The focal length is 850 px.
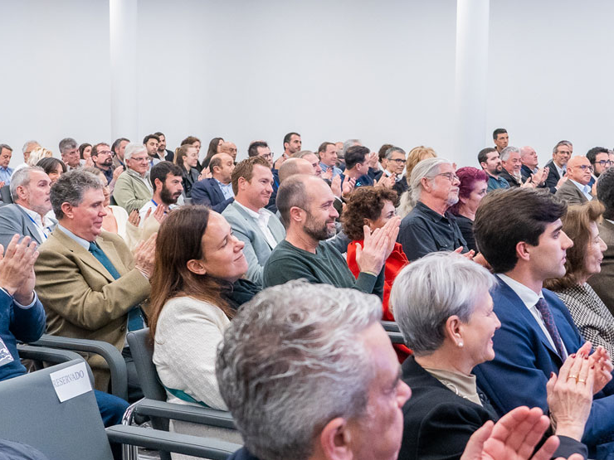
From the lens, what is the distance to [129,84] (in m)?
11.7

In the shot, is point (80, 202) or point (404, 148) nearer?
point (80, 202)

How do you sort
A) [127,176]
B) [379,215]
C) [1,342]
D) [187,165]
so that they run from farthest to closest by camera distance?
[187,165], [127,176], [379,215], [1,342]

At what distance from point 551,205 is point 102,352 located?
1540mm

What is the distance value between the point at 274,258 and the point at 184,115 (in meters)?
11.1

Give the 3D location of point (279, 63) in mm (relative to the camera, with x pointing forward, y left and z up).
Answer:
(13103, 426, 2564)

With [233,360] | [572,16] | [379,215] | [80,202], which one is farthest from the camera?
[572,16]

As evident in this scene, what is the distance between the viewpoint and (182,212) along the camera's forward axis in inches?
101

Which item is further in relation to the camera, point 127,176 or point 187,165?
point 187,165

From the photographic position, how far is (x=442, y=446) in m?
1.72

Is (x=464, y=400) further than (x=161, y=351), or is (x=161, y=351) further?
(x=161, y=351)

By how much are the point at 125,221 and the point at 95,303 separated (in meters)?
2.28

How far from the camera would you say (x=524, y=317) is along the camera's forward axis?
2259 mm

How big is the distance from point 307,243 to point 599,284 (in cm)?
119

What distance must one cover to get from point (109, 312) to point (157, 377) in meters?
0.63

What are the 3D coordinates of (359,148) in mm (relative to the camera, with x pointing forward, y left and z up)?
(7736, -480, 739)

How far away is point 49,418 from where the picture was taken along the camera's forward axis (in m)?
2.05

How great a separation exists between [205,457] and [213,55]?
1215 centimetres

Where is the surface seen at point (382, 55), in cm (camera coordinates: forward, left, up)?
(1233, -110, 254)

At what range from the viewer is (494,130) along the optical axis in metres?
11.2

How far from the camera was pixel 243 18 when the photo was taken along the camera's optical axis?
43.6 ft

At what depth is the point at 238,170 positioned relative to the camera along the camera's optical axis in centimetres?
447

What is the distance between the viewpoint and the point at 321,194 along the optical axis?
10.6ft
